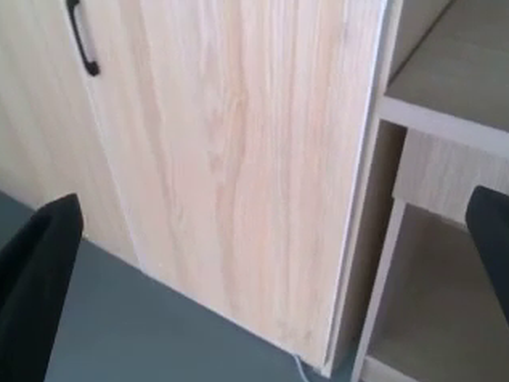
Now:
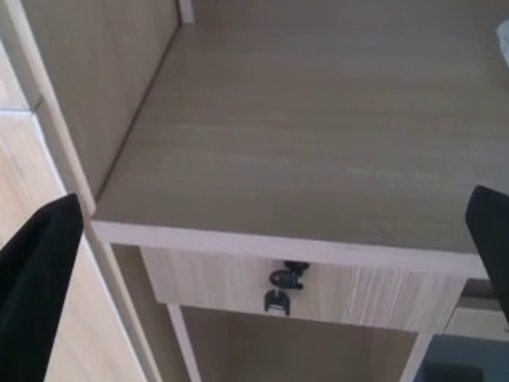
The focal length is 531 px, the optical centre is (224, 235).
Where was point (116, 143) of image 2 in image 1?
[412, 44]
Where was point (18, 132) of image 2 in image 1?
[365, 0]
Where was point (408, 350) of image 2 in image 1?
out of view
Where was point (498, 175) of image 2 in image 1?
out of view
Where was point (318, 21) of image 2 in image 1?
out of view
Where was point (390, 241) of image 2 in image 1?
out of view
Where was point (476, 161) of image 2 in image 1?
out of view
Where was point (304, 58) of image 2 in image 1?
out of view
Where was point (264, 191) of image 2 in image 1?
out of view
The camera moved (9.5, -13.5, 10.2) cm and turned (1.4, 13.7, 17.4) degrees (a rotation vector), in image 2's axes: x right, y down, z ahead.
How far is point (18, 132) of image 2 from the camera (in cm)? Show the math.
In image 1: (365, 0)
Lens distortion: small
Corrected for the turn = (365, 0) rotated by (-1.4, -13.7, -17.4) degrees = (164, 8)
Parallax in x = 164 - 18 = 146 px
Pixels from centre = 164 - 224 = -60 px
Depth = (focal length × move right - pixels from centre × move ahead) / parallax = (531 × 9.5 - (-60) × 10.2) / 146 = (5044.5 - (-612)) / 146 = 5656.5 / 146 = 38.7 cm
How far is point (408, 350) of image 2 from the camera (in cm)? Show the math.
In image 1: out of view, so can't triangulate
Depth ≈ 59.0 cm
